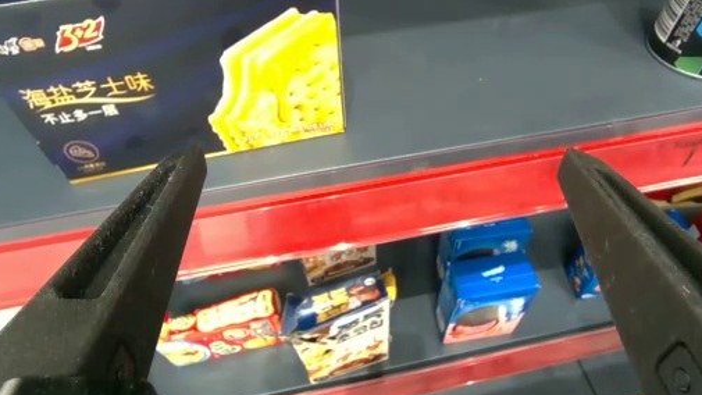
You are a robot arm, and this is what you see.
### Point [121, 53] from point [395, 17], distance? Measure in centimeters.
About 20.9 centimeters.

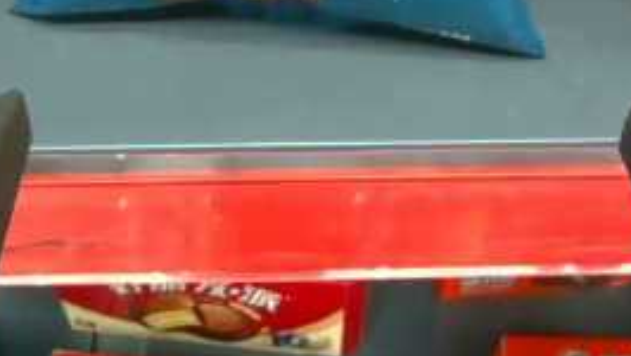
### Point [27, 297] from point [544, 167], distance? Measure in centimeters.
About 52.6 centimeters.

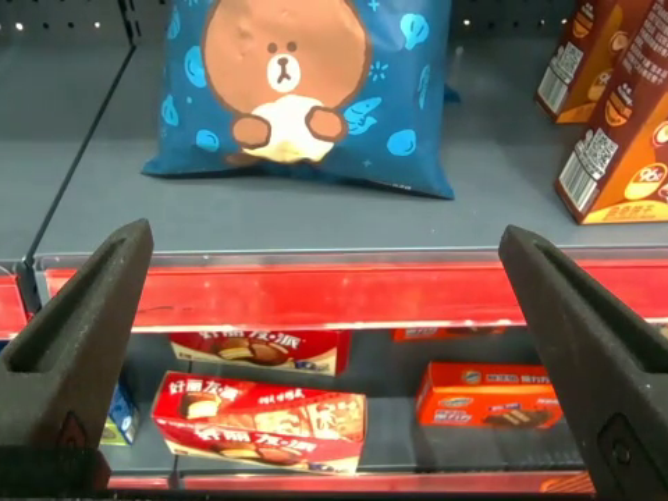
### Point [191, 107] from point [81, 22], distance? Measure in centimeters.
About 26.0 centimeters.

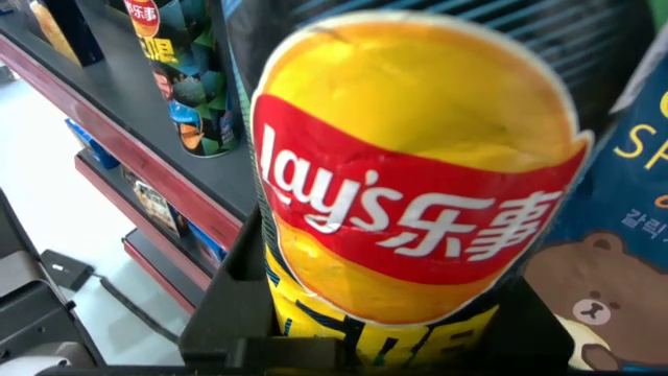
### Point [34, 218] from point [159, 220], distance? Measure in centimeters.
About 95.5 centimeters.

